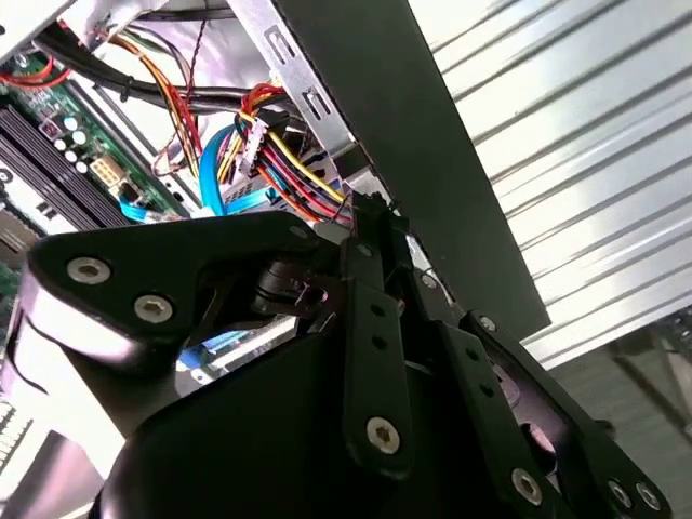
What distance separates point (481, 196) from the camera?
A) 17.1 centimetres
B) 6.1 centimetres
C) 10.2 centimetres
A) 17.1 centimetres
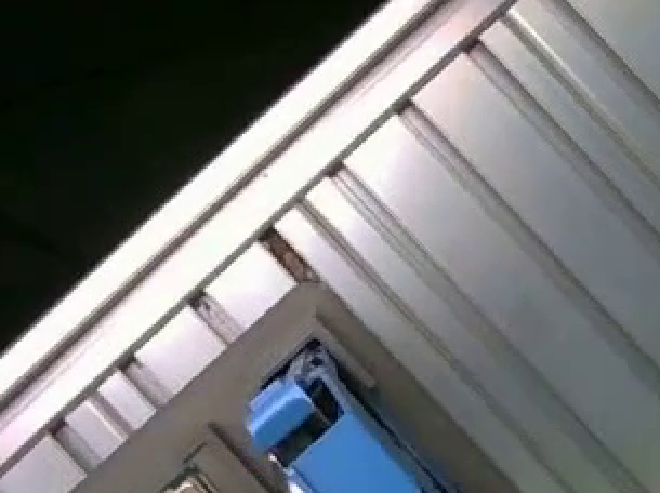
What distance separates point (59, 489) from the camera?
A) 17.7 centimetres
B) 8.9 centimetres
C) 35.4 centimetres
C) 35.4 centimetres
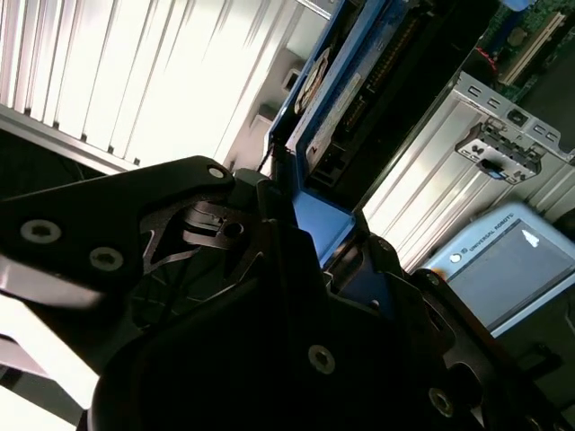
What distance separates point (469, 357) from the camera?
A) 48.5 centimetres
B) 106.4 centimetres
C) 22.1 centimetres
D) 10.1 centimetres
D) 10.1 centimetres
